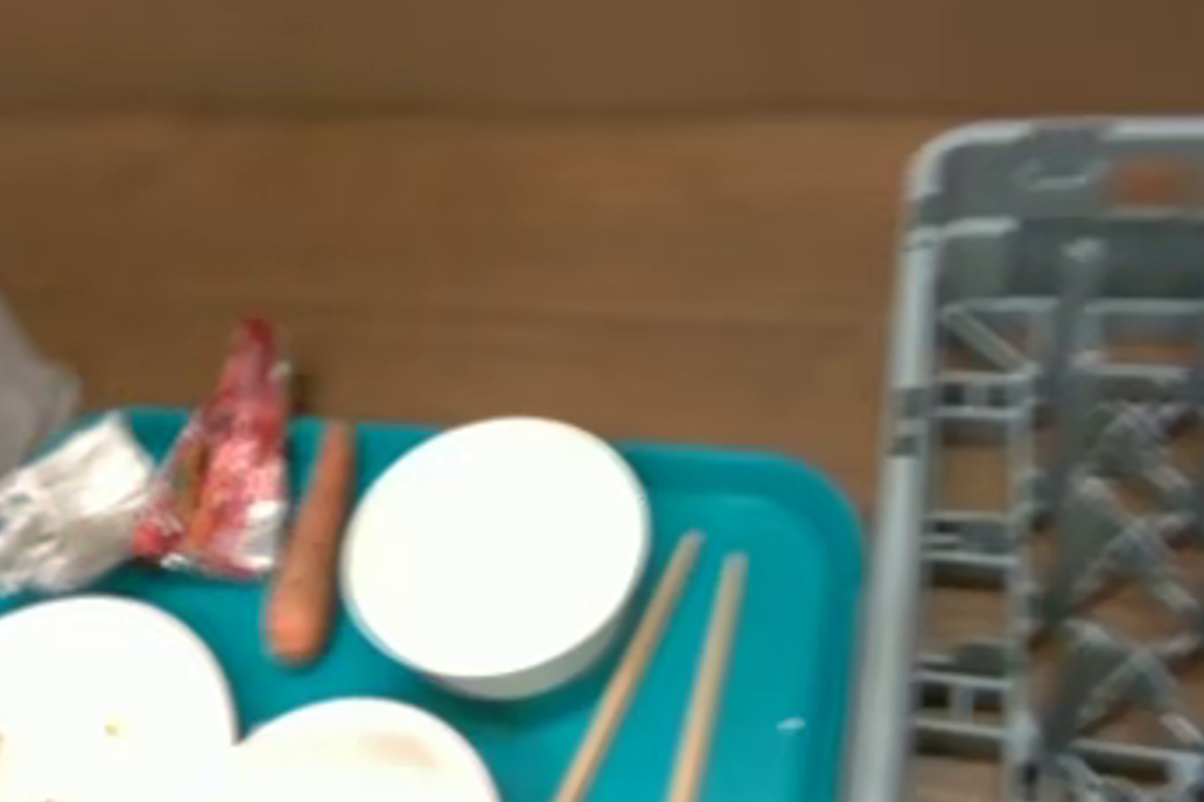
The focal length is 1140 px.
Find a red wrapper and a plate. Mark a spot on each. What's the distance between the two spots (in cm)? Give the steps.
Red wrapper: pixel (211, 534), depth ≈ 52.7 cm
Plate: pixel (92, 681), depth ≈ 50.0 cm
Difference across the image ≈ 7.9 cm
Depth difference = 52.7 − 50.0 = 2.7 cm
Distance = √(difference across the image² + depth difference²) = √(7.9² + 2.7²) = 8.3 cm
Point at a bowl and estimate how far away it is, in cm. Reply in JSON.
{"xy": [498, 537], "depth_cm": 46.3}
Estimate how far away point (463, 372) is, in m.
0.570
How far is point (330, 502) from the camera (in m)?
0.510
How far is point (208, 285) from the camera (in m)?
0.655
